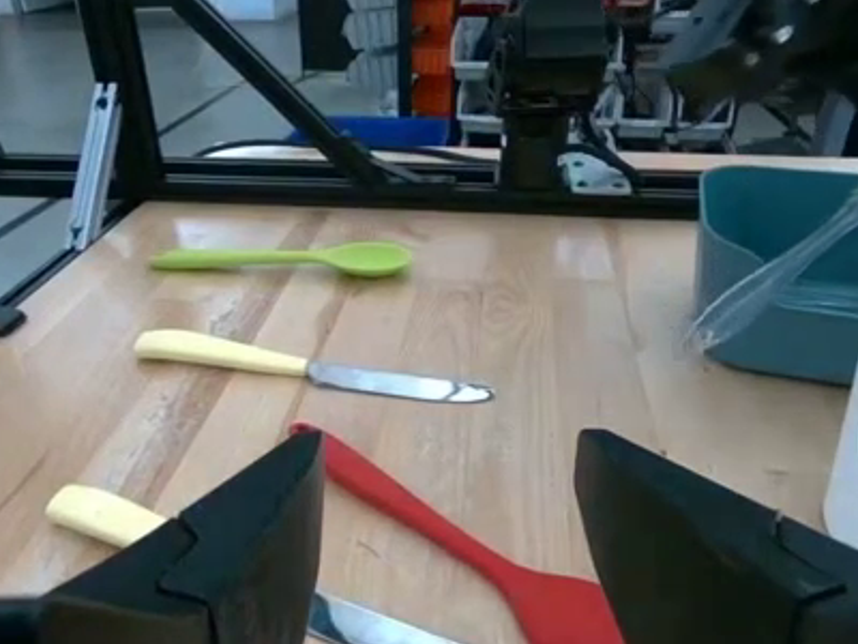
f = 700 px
**Question:** Someone says the green spoon near (370, 258) is farther from the camera than the red spoon near (560, 606). Are they right?
[1] yes
[2] no
**Answer:** 1

**Question:** From the camera's viewpoint, should the green spoon near (370, 258) be moved right or left to close the sideways gap to the red spoon near (560, 606)?
[1] right
[2] left
**Answer:** 1

**Question:** To close the gap between the red spoon near (560, 606) and the green spoon near (370, 258) by moving only the green spoon near (370, 258), which way should the arm slide it in the image, left or right?
[1] left
[2] right
**Answer:** 2

